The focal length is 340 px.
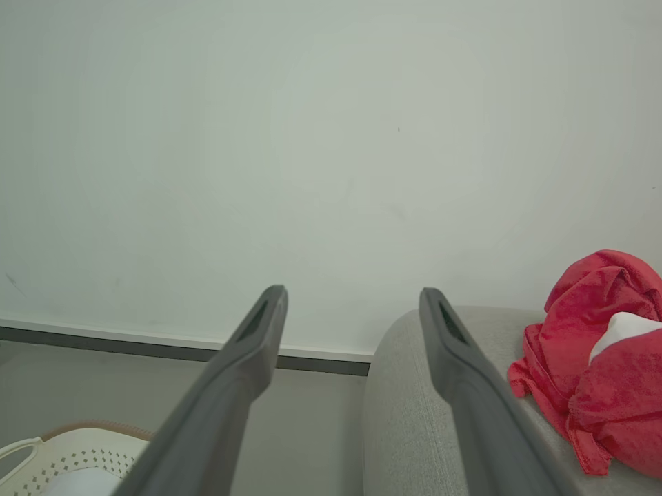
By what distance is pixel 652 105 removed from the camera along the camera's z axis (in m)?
0.595

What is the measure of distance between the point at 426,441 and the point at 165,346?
2.462 feet

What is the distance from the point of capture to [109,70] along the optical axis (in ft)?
2.196

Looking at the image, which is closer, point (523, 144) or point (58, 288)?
point (523, 144)

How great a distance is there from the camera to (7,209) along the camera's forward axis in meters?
0.771

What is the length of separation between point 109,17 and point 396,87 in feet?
1.754

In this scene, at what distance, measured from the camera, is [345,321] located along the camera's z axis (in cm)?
80.2

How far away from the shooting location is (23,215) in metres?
0.773

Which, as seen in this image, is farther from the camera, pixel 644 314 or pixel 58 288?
pixel 58 288

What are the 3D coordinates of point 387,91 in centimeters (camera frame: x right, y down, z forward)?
(10.4, -29.1, 64.1)

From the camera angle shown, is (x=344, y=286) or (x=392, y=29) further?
(x=344, y=286)

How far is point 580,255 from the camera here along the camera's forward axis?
697 mm

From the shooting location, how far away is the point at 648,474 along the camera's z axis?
21.0cm

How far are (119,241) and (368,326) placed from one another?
596 mm

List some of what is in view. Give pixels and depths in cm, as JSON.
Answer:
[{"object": "grey seat", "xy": [413, 413], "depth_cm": 34.2}, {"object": "red clothing", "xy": [640, 373], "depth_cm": 21.7}]

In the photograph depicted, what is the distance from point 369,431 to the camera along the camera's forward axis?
0.443 m

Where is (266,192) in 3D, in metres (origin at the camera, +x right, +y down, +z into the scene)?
(-0.134, -0.114, 0.717)
